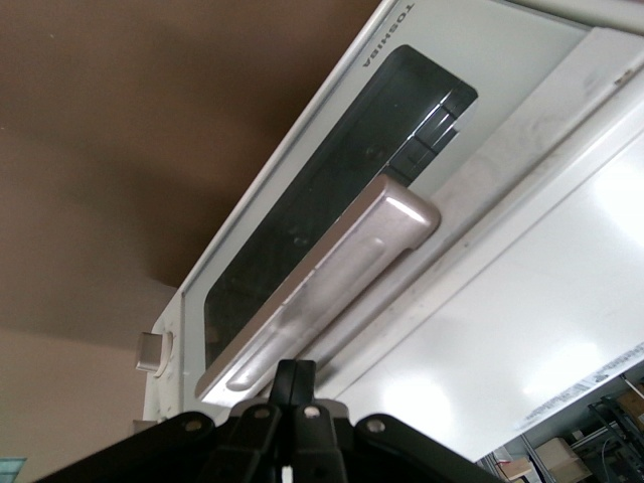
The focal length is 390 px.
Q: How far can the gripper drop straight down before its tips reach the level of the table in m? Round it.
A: 0.20
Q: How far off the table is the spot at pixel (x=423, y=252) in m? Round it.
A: 0.19
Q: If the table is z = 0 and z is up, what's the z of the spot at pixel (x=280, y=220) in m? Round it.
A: 0.08
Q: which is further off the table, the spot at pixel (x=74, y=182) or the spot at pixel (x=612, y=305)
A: spot at pixel (x=612, y=305)
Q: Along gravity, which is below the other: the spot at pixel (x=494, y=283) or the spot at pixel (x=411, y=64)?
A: spot at pixel (x=411, y=64)
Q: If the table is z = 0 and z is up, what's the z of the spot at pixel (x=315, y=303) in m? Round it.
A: 0.19
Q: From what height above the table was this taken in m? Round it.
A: 0.28
